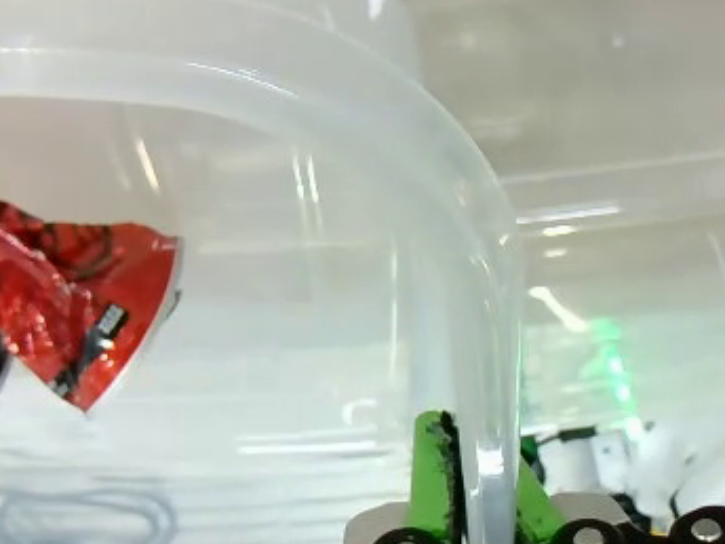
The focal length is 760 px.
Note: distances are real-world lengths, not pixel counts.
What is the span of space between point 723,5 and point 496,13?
0.092m

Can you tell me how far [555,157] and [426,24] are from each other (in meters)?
0.079

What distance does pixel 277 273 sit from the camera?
0.992 feet

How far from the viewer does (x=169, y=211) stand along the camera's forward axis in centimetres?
30.4

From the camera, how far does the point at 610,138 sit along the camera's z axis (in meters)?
0.300

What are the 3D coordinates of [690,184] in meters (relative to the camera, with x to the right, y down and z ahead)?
(0.143, -0.039, 0.312)

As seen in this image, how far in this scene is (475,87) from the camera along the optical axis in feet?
0.949

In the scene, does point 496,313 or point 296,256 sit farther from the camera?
point 296,256

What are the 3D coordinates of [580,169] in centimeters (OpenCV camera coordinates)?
(9.1, -4.3, 30.9)

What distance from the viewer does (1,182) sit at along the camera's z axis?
303 mm

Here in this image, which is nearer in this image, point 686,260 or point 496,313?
point 496,313

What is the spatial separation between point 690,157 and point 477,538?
0.239m

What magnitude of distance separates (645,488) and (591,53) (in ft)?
0.968

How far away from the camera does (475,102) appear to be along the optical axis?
0.958 feet

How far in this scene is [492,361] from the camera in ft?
0.380

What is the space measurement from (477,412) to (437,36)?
0.636 feet

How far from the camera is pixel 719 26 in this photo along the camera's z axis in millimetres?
269

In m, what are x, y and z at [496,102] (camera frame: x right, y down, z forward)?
(0.052, -0.067, 0.292)

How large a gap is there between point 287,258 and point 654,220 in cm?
16.1

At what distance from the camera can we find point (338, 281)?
0.301 metres
